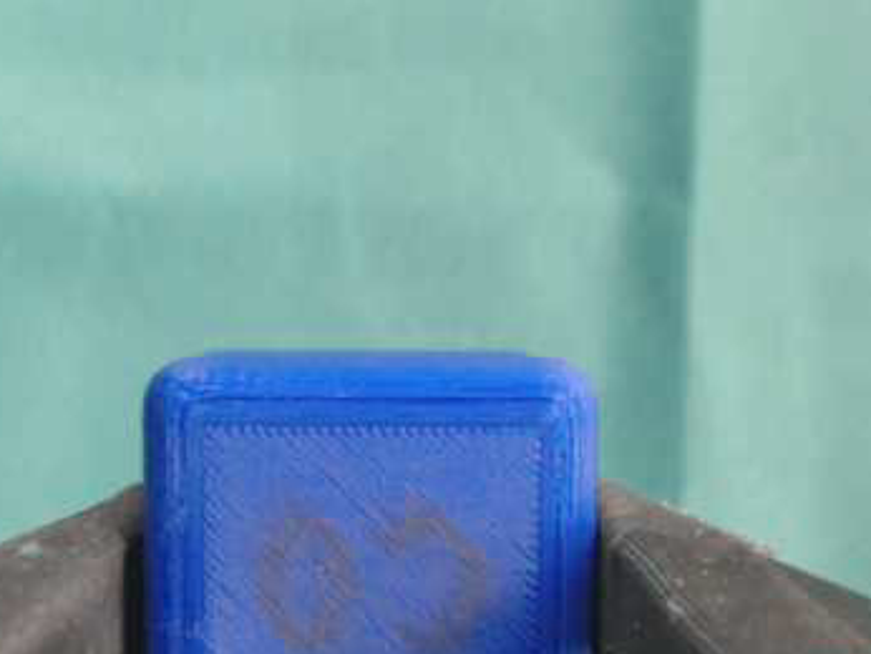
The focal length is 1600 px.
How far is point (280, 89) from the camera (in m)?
0.312
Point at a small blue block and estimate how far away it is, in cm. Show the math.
Pixel: (373, 516)
Endpoints: (147, 568), (590, 568)
Size in pixels = 590 - 147 = 443 px
Actual size ~ 3.9 cm
Depth = focal length * actual size / size in pixels = 1600 * 3.9 / 443 = 14.1 cm
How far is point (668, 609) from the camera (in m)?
0.120
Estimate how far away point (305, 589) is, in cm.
14.0
